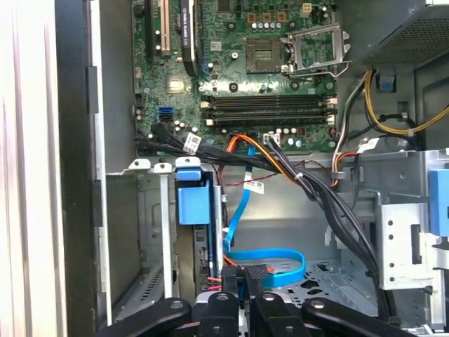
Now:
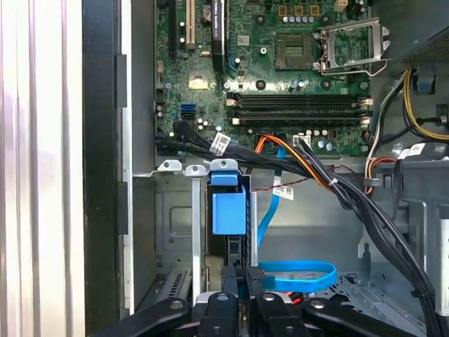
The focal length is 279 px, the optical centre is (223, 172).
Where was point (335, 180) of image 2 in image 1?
[301, 174]
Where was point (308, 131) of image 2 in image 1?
[278, 130]
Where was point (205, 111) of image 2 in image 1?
[182, 114]
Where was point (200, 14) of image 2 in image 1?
[174, 22]
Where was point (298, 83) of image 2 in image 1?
[268, 85]
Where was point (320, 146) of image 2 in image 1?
[290, 143]
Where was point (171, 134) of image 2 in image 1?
[150, 136]
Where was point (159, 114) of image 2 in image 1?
[138, 118]
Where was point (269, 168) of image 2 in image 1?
[239, 165]
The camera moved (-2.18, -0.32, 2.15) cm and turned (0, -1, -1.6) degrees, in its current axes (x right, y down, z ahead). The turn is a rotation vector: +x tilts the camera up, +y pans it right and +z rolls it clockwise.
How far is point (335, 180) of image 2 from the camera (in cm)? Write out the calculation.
Match in image 1: (301, 174)
Lens distortion: small
Without the rotation = (301, 174) rotated by (0, 1, 1.6) degrees = (306, 176)
Disparity in x = 306 - 335 = -29 px
Pixels from centre = 306 - 223 = 83 px
Depth = (focal length · move right - pixels from centre · move ahead) / disparity = (279 · (-2.18) - 83 · 2.15) / (-29) = (-608.22 - 178.45) / (-29) = -786.67 / (-29) = 27.1 cm
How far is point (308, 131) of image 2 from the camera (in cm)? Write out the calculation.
Match in image 1: (278, 130)
Lens distortion: small
Without the rotation = (278, 130) rotated by (0, 1, 1.6) degrees = (284, 131)
Disparity in x = 284 - 308 = -24 px
Pixels from centre = 284 - 223 = 61 px
Depth = (focal length · move right - pixels from centre · move ahead) / disparity = (279 · (-2.18) - 61 · 2.15) / (-24) = (-608.22 - 131.15) / (-24) = -739.37 / (-24) = 30.8 cm
